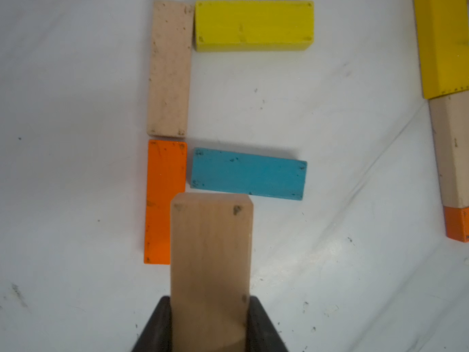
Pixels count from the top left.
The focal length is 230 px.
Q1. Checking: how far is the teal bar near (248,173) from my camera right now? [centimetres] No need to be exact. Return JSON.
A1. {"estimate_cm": 17}

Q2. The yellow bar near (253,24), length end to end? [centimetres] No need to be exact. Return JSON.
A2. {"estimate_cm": 9}

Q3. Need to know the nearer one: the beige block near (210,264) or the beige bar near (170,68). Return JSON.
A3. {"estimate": "beige block"}

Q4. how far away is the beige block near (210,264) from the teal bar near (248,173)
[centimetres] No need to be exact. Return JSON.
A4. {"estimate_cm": 11}

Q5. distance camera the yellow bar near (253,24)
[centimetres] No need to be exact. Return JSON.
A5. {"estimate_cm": 17}

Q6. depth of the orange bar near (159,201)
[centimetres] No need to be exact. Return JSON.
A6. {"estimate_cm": 17}

